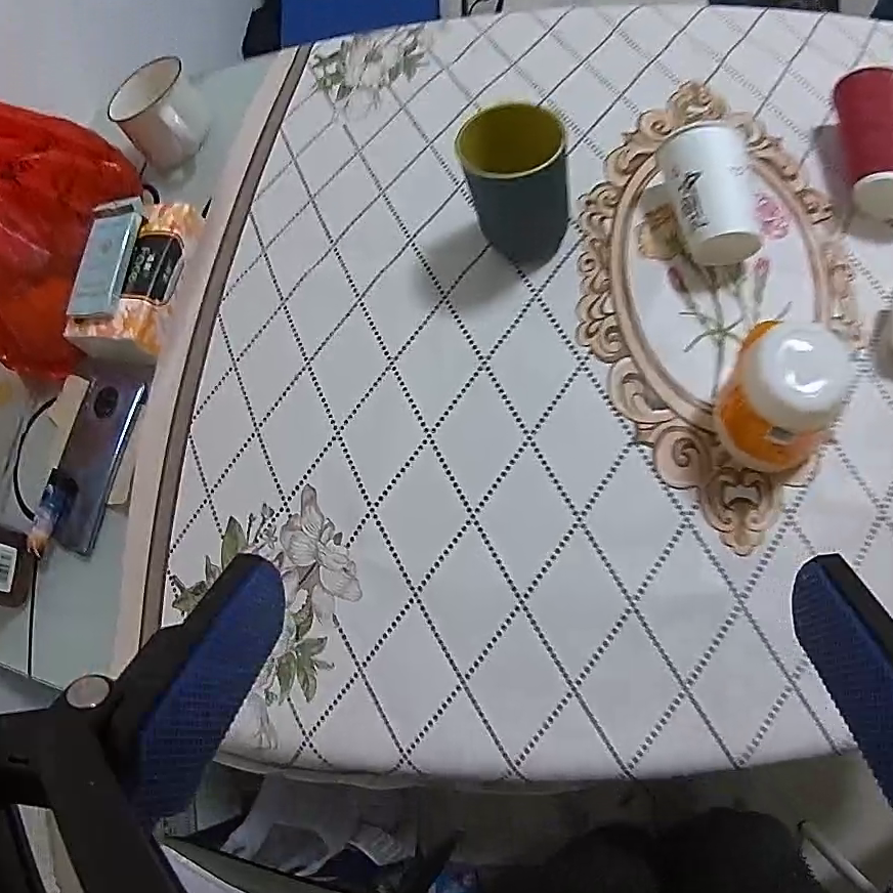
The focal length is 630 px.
Sorting the white cup located at (708, 195) and the orange-and-white cup located at (781, 397) by pixel row counted from the top, largest first, which ends up first in the list: the orange-and-white cup located at (781, 397) or the white cup located at (708, 195)?
Answer: The orange-and-white cup
If a cloth is pulled across the picture starting from the left edge, which gets covered first: the red cup located at (882, 138) or the white mug?
Answer: The white mug
With scissors working up from the picture's bottom, which of the green cup located at (512, 179) or the orange-and-white cup located at (781, 397) do they reach first?
Answer: The orange-and-white cup
Which word wrongly describes where the green cup located at (512, 179) is relative to the white mug, right or left?
Answer: Left
Rotate this picture by 180°. Which side is the red cup located at (882, 138) on relative to the green cup located at (512, 179), left or right?
Answer: Left
